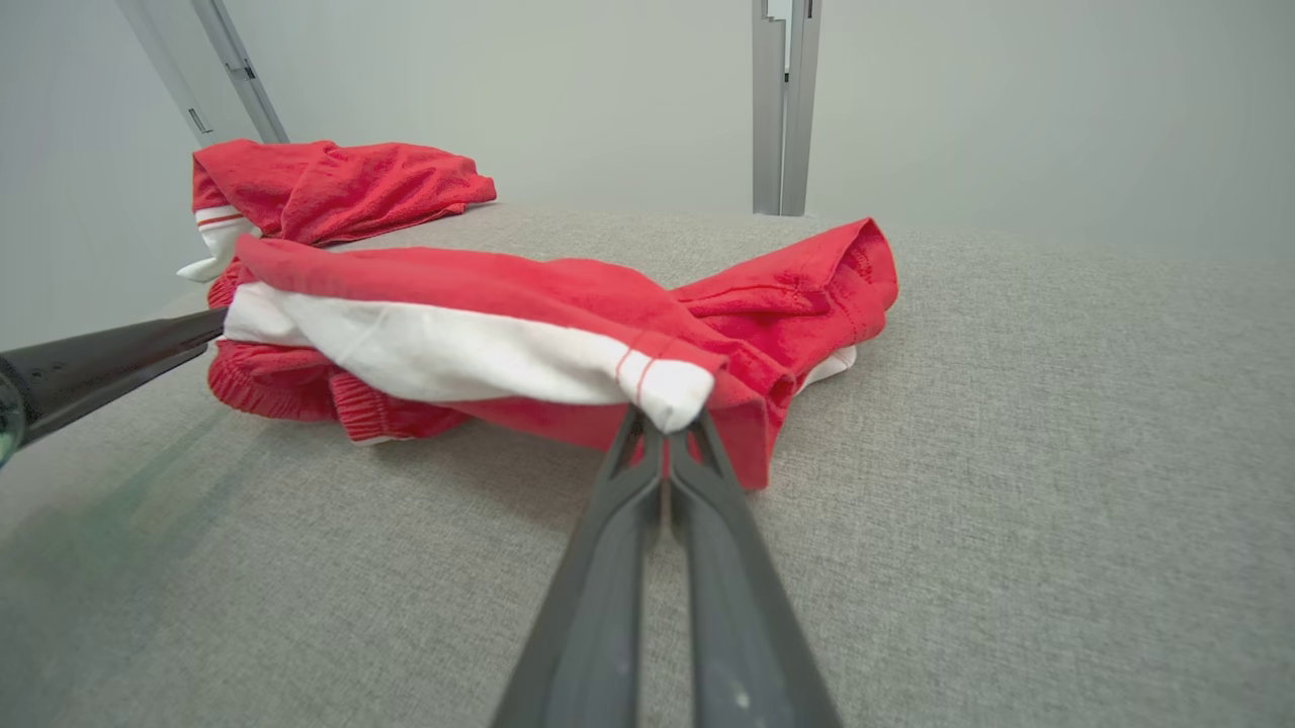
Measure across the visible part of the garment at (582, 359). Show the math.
Actual size ≈ 26.6 cm
Edge pixels: (210, 369), (853, 352)
Size in pixels = sqrt((853 - 210)^2 + (369 - 352)^2) = 643 px
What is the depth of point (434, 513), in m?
0.194
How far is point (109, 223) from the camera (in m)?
0.660
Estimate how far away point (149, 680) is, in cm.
16.5
